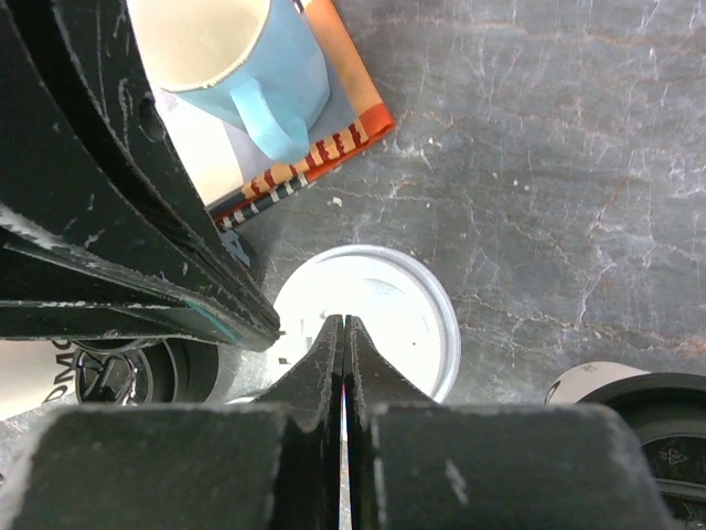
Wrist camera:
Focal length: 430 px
[request] Can you tell how far pixel column 673, row 175 is from the camera?
[reply] about 24.4 cm
[request] Pixel column 177, row 283 and pixel column 355, row 141: distance?
[reply] about 21.6 cm
[request] What distance separates pixel column 680, row 366 from the camera?
[reply] about 23.8 cm
[request] Who's closer to the camera, pixel column 656, row 184 or pixel column 73, row 135?
[reply] pixel column 73, row 135
[request] Would you say pixel column 177, row 283 or pixel column 355, row 141 is farther from the camera?
[reply] pixel column 355, row 141
